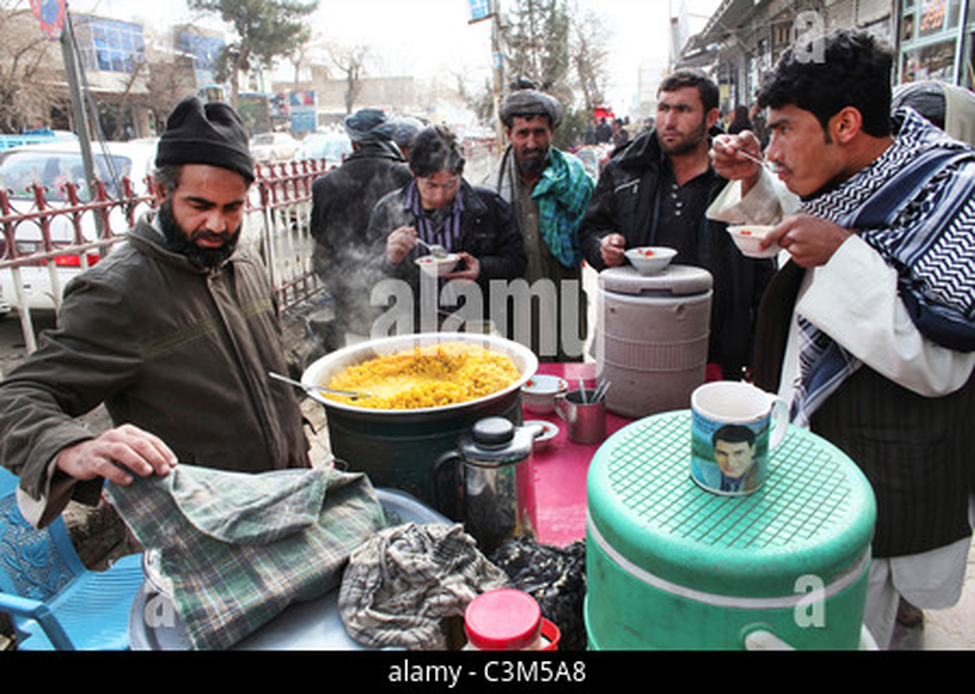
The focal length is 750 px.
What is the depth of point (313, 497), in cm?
120.1
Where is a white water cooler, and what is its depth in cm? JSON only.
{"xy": [653, 337], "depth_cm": 190.2}
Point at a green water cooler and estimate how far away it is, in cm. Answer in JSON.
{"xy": [724, 547], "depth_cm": 90.0}
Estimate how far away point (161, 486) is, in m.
1.125
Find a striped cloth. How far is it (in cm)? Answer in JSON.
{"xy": [245, 541], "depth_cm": 111.7}
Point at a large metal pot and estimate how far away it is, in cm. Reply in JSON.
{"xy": [412, 430], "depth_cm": 144.2}
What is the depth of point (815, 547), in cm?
89.2
